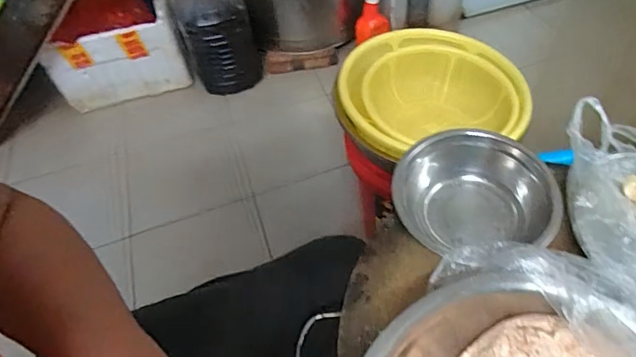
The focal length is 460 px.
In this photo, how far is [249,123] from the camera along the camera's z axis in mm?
1644

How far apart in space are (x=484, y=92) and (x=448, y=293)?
0.62m

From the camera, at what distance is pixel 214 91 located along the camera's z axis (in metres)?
1.63

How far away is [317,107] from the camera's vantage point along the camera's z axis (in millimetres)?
1602

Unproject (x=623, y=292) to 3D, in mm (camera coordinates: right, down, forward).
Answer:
(226, 85, 315)

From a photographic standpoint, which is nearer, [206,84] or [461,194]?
[461,194]

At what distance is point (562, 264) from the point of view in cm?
33.4

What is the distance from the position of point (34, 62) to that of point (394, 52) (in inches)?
46.72

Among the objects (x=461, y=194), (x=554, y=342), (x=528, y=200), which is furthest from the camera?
(x=461, y=194)

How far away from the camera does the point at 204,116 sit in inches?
65.32

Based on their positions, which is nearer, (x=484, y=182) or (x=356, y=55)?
(x=484, y=182)

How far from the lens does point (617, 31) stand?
5.280 ft

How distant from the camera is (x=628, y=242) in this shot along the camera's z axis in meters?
0.41

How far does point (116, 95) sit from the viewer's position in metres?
1.60

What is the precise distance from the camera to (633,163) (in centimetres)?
46.9

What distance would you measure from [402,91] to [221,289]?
539 mm

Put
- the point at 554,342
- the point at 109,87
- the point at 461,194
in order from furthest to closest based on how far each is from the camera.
the point at 109,87 → the point at 461,194 → the point at 554,342

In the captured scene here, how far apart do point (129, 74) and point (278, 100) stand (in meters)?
0.47

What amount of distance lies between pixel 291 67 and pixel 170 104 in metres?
0.44

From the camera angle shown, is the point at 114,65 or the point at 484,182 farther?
the point at 114,65

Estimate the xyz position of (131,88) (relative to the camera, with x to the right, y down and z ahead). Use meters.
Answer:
(-0.597, -0.302, 1.584)

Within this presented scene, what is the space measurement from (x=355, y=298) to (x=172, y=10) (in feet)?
4.37

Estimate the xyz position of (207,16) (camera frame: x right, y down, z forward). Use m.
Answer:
(-0.342, -0.521, 1.476)
